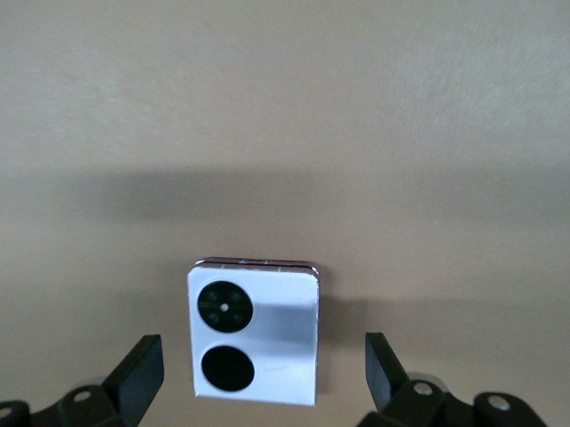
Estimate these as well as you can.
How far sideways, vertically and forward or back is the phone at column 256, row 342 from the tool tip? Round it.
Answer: 1 cm to the left, then 1 cm down, then 2 cm forward.
